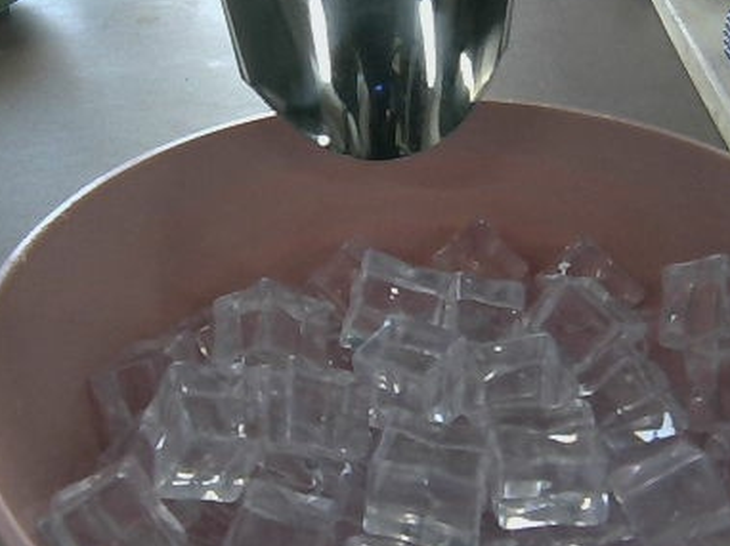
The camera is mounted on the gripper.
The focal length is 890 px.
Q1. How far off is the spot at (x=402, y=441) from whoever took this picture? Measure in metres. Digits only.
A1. 0.214

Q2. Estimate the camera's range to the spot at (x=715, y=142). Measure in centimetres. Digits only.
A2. 45.9

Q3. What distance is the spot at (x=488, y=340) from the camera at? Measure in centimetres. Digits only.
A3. 25.1

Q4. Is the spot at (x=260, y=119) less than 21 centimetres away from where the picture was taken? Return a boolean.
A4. False

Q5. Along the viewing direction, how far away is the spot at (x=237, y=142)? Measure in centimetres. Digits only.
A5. 27.9

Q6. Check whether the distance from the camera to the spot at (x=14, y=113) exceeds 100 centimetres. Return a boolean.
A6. False

